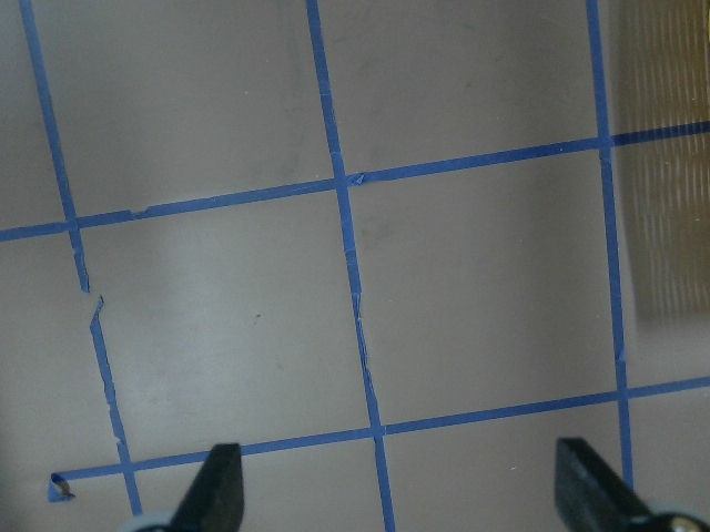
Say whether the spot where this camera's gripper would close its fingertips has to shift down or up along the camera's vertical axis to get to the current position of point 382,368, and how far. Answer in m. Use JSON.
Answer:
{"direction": "down", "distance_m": 0.041}

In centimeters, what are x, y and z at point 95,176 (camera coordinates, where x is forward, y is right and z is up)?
(46.0, -23.8, 7.7)

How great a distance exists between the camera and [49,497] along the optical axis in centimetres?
50.3

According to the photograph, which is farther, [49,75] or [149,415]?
[149,415]

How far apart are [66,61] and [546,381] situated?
525 mm

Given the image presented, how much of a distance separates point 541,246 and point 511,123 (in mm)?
115

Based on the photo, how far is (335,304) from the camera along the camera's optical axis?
47.9 cm

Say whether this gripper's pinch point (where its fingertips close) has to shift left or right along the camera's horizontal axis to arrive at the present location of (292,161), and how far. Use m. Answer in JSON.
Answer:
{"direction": "left", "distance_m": 0.073}

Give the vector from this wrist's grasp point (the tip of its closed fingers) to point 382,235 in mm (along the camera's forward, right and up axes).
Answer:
(310, 8, 85)

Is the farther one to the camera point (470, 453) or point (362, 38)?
point (470, 453)

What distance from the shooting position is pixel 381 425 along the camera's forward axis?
0.496m

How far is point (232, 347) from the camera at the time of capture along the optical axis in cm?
48.4

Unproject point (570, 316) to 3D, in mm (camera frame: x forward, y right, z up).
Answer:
(483, 197, -51)

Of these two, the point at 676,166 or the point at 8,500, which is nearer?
the point at 676,166

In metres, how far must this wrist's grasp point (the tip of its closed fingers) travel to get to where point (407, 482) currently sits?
0.382

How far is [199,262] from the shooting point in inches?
18.57

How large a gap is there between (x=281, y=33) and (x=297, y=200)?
144 mm

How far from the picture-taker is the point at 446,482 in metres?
0.506

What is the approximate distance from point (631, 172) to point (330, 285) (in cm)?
29.3

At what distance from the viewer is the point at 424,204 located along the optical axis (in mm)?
466

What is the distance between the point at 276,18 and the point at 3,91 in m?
0.250

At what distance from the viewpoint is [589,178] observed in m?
0.464

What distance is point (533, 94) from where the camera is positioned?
453mm

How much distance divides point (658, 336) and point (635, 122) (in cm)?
20.2

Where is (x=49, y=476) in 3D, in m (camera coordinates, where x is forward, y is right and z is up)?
(0.501, -0.307, -0.210)
